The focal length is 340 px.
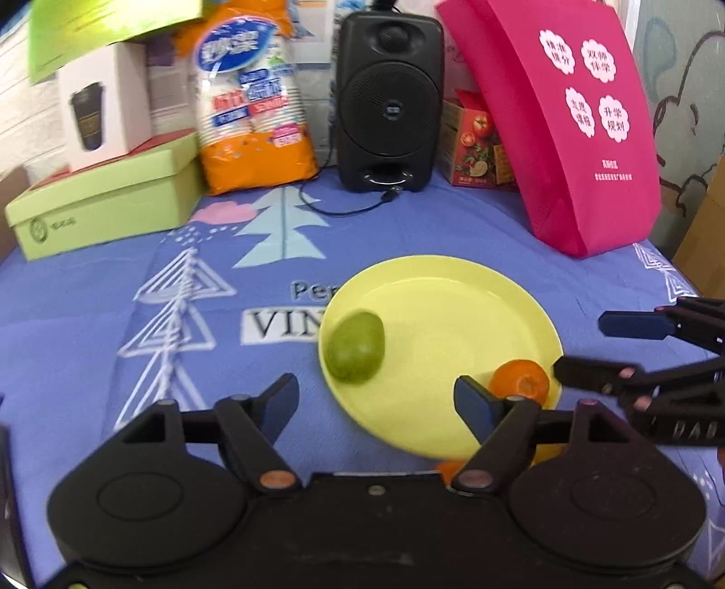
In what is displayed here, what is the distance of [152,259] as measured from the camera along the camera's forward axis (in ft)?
0.950

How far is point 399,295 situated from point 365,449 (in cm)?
13.7

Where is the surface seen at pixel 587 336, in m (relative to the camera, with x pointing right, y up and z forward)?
(0.198, -0.035, 0.267)

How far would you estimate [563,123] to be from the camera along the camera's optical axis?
1.018ft

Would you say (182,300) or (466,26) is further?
(466,26)

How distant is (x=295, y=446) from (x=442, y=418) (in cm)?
9.4

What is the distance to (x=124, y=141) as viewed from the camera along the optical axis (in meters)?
0.284

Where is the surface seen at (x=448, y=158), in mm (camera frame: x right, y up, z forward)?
(102, 193, 428)

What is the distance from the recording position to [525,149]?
13.27 inches

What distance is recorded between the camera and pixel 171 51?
11.93 inches

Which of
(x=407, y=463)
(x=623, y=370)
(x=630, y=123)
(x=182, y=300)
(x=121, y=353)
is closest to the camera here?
(x=623, y=370)

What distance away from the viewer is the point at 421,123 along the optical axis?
354 millimetres

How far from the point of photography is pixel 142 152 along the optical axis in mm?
289

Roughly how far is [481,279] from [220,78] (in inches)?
14.51

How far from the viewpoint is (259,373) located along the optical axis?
21.8cm

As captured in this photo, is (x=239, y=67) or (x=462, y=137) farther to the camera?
(x=462, y=137)

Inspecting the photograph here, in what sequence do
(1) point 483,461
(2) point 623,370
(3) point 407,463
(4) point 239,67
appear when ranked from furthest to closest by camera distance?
1. (4) point 239,67
2. (3) point 407,463
3. (2) point 623,370
4. (1) point 483,461

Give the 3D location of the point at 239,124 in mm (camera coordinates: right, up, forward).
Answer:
(-160, 207, 340)

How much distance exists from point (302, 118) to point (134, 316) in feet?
0.997

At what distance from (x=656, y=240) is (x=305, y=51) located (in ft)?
3.695

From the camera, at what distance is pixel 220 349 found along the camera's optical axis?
0.228m

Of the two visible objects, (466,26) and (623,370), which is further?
(466,26)

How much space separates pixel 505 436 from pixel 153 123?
0.542m
